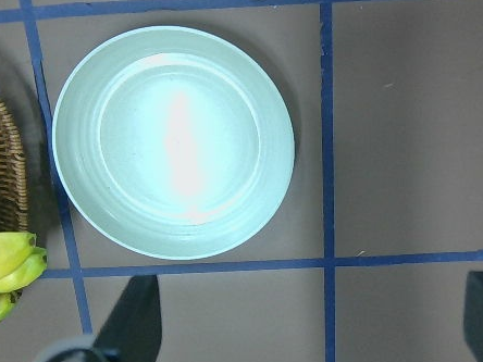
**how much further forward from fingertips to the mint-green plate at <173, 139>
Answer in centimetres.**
That'd be 27.2cm.

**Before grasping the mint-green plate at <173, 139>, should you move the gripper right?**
no

